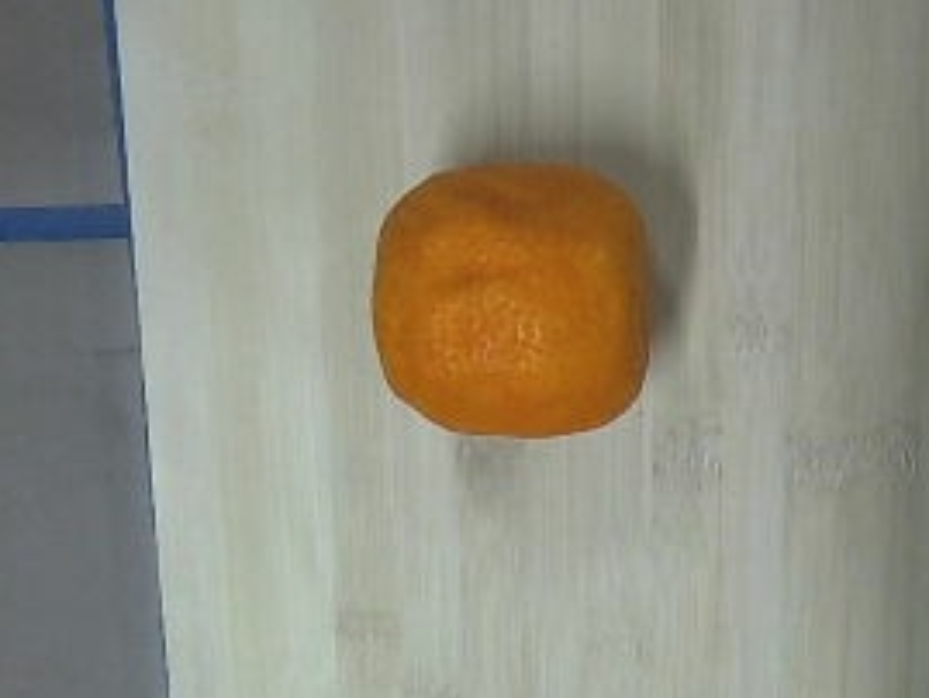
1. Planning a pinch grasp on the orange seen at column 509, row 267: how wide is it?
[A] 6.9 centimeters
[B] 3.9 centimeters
A
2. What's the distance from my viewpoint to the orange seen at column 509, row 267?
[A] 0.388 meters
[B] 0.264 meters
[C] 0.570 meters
A
